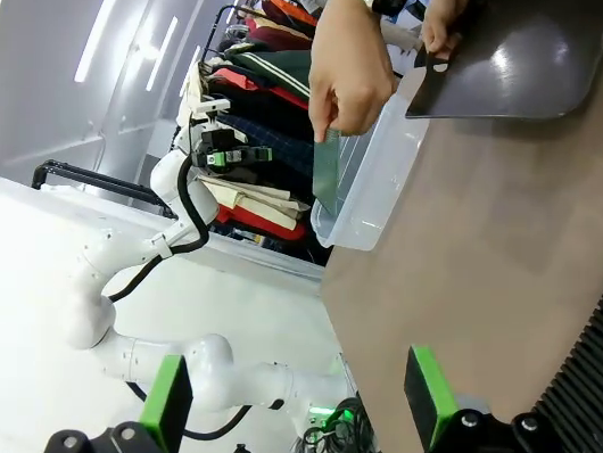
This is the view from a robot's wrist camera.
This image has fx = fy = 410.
Operator: How far from the camera would you say point (531, 385) is, in m?
Robot: 0.33
Operator: distance from camera to point (253, 266), in m?
Robot: 2.14
Operator: Can you tell how far point (562, 388) is from the camera, in m?
Robot: 0.28
Operator: please estimate depth for point (39, 112)
Answer in m.
Robot: 2.35
Operator: Estimate how far from the lens point (52, 173) is. Answer in m.
Robot: 2.05
Operator: Estimate the camera's range to point (24, 451). Answer in m.
Robot: 2.11
Operator: Please tell me the depth of point (133, 115) as seen from the camera. Answer in m.
Robot: 4.77
Operator: I need the actual distance from point (39, 112) to point (24, 451), not the on-screen one. Answer in m.
Robot: 2.41
